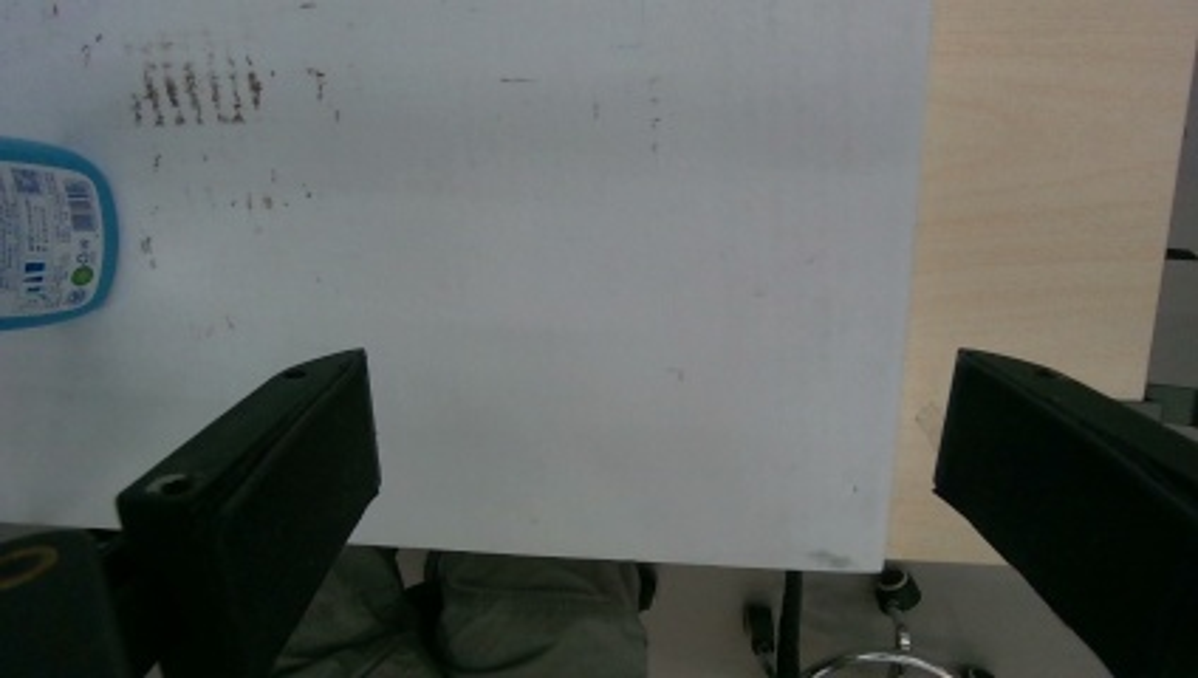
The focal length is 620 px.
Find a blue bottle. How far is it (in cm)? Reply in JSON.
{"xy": [55, 193], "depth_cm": 28.4}
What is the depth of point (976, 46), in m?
0.274
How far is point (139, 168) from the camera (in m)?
0.311
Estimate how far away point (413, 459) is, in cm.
32.0
